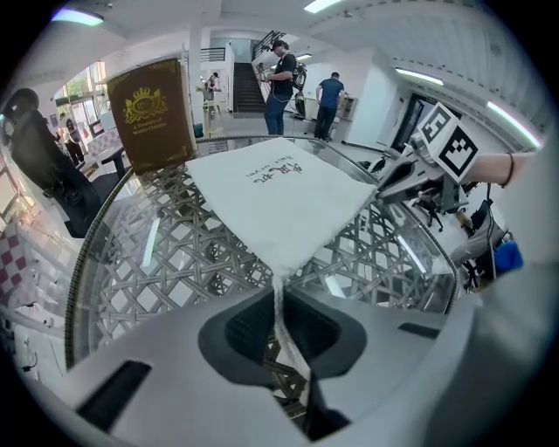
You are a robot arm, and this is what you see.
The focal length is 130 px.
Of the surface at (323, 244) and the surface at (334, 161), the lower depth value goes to the surface at (323, 244).
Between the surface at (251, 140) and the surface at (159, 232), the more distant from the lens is the surface at (251, 140).
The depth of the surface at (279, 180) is 18.8 cm.
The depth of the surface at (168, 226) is 14.7 cm.
